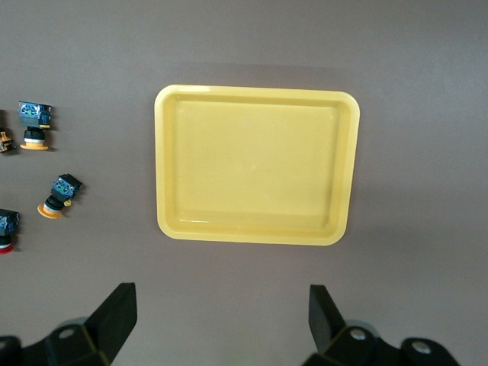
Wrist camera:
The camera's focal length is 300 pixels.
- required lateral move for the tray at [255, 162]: right
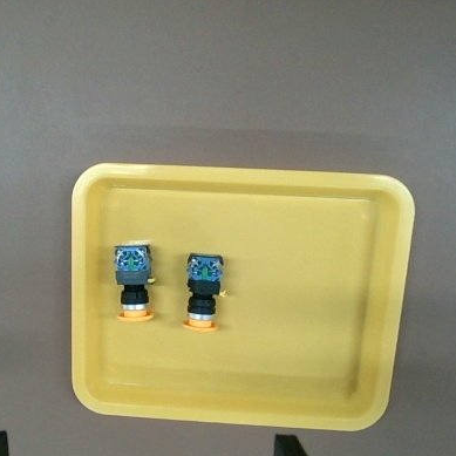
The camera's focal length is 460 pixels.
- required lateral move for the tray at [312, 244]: right
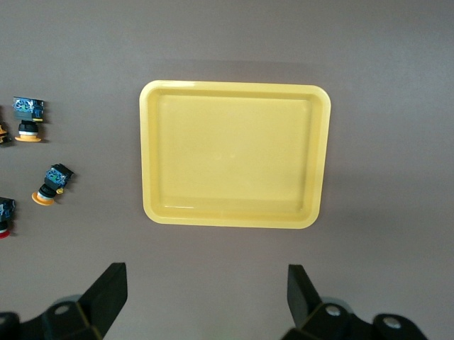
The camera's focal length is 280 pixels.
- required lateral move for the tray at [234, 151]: right
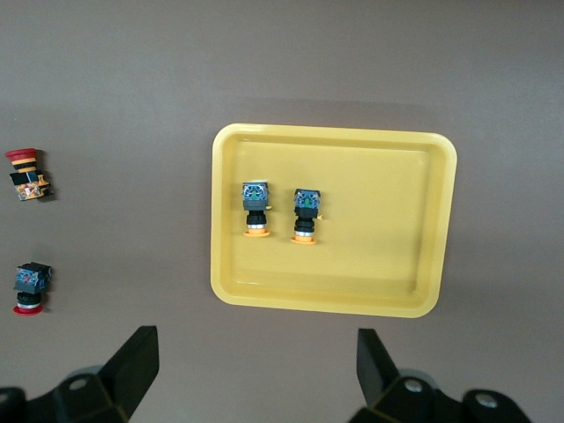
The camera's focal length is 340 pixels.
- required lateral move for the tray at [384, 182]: right
